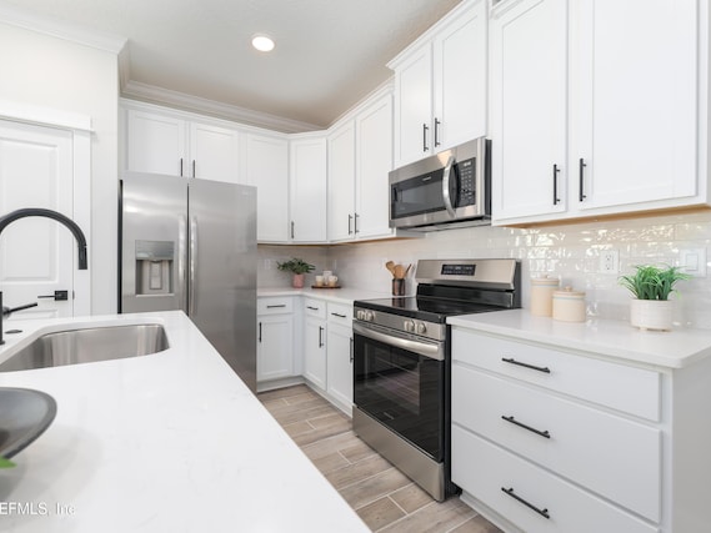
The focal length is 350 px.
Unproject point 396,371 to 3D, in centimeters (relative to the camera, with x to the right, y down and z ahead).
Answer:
(22, 58, 198)

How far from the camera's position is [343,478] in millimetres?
1908

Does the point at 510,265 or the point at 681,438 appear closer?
the point at 681,438

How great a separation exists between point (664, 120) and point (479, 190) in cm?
74

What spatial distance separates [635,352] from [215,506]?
1233 millimetres

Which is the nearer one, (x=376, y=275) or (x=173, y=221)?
(x=173, y=221)

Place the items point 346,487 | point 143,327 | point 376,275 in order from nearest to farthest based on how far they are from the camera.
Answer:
1. point 143,327
2. point 346,487
3. point 376,275

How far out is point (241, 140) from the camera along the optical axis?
3.27 meters

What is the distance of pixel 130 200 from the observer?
2392 mm

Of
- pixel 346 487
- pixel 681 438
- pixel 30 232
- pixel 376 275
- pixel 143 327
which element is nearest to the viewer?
pixel 681 438

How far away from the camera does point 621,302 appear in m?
1.66

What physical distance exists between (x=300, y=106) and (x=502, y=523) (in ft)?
11.7

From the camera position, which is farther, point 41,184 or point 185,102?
point 185,102

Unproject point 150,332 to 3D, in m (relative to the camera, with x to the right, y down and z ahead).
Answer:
(-0.83, 0.27, 1.39)

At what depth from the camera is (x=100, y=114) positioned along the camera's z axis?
7.95 ft

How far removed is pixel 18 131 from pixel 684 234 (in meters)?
3.63

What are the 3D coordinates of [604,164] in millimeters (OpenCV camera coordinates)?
(989, -409, 1468)

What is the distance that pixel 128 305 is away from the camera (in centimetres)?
236

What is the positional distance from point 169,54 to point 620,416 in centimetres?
341

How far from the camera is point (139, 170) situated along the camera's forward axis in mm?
2796

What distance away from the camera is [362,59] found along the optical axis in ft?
9.02

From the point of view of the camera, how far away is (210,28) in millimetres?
2345

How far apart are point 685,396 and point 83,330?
2.05 metres
